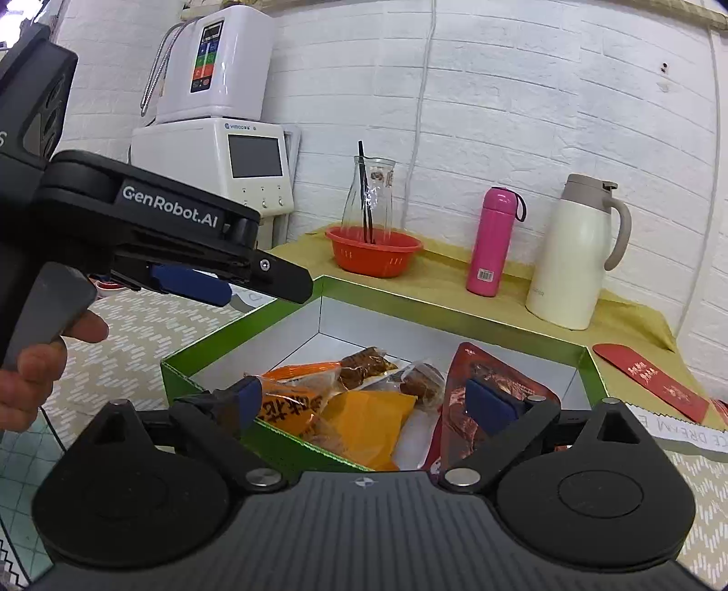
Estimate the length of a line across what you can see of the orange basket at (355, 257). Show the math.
Physical size ≈ 13.9 cm
Edges: (333, 250), (411, 256)
Size in the image = sqrt((411 - 333)^2 + (256 - 250)^2) = 78 px
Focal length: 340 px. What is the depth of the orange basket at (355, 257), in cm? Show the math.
Distance = focal length * physical size / size in the image = 340 * 13.9 / 78 = 60.6 cm
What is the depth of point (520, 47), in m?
0.488
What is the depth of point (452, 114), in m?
0.596
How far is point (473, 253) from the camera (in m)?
0.598
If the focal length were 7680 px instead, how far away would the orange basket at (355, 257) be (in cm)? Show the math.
Distance = focal length * physical size / size in the image = 7680 * 13.9 / 78 = 1368.6 cm
